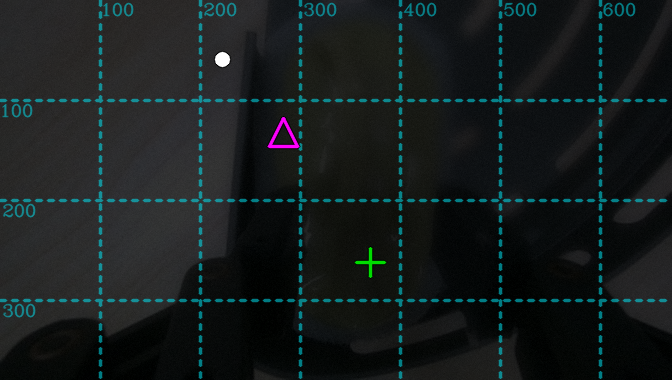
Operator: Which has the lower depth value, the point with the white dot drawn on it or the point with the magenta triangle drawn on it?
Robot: The point with the magenta triangle drawn on it, I think.
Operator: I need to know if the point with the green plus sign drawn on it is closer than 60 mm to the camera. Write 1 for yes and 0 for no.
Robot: 0
